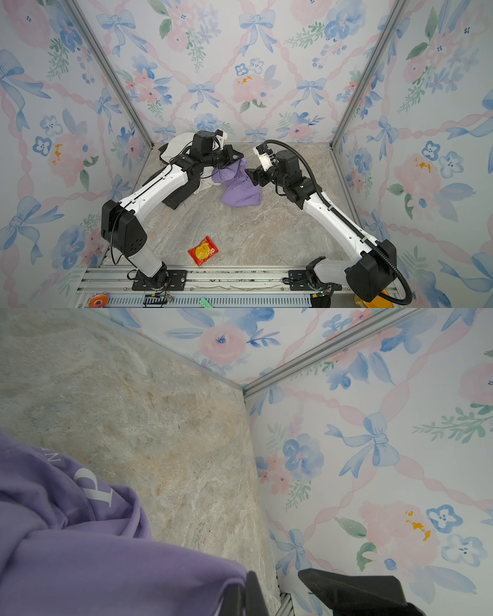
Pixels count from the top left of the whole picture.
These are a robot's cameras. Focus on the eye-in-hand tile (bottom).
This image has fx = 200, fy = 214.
Question: Depth estimate for point 301,496, please. Answer in a sentence.
Answer: Point 301,496 sits 68 cm from the camera.

Question: Which is the more faraway one, point 286,446 or point 440,484? Answer in a sentence.
Answer: Seen from the camera, of point 286,446 and point 440,484 the further one is point 286,446.

Question: So how far away from us is point 367,351 in this picture? Answer in a sentence.
Answer: In camera coordinates, point 367,351 has a depth of 57 cm.

